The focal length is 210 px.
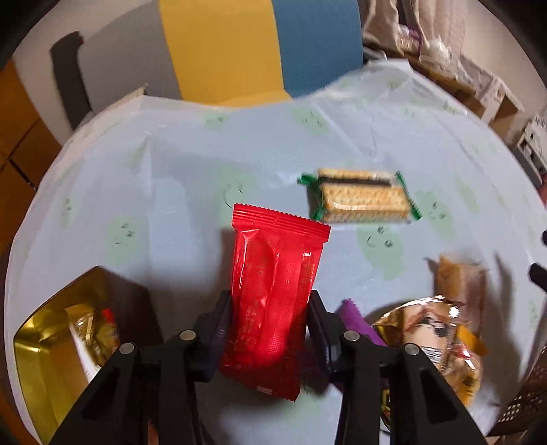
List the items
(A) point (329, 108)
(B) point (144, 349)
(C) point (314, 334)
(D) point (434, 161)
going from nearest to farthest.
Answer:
(B) point (144, 349), (C) point (314, 334), (D) point (434, 161), (A) point (329, 108)

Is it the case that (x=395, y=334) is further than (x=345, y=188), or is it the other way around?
(x=345, y=188)

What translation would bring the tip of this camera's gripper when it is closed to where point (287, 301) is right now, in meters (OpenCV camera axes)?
(0.010, -0.002, -0.022)

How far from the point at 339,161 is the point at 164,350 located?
221 millimetres

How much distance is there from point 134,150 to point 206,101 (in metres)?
0.553

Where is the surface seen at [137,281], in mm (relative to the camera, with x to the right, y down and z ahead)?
(-115, 37, 157)

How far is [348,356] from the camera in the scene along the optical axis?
6.8 centimetres

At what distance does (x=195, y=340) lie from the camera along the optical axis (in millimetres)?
72

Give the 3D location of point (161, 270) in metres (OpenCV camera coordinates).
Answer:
(-0.091, 0.027, 0.161)

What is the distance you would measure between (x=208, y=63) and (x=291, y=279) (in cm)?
78.4

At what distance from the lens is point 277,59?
555 millimetres

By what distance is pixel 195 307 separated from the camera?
147mm

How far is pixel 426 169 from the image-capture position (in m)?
0.204

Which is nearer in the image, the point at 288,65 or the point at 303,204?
the point at 303,204

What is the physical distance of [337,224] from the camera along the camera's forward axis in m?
0.173

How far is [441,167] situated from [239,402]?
351 mm

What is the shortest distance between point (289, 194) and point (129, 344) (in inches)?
6.54

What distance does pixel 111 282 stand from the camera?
0.354 ft

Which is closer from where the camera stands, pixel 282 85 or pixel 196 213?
pixel 196 213

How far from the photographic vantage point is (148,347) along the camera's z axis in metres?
0.070

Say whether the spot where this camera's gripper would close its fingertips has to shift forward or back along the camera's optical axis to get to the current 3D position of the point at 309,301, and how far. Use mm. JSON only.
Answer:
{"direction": "back", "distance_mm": 22}

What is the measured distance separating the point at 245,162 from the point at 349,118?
0.173 meters

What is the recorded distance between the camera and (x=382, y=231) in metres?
0.169

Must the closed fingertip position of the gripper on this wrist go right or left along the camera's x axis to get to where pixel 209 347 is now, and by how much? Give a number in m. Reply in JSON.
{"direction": "left", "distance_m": 0.022}

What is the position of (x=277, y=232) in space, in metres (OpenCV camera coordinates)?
(0.006, -0.004, 0.124)

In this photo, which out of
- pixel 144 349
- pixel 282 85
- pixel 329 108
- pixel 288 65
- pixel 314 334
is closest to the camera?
pixel 144 349

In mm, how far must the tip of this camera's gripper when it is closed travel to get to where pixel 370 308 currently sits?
80
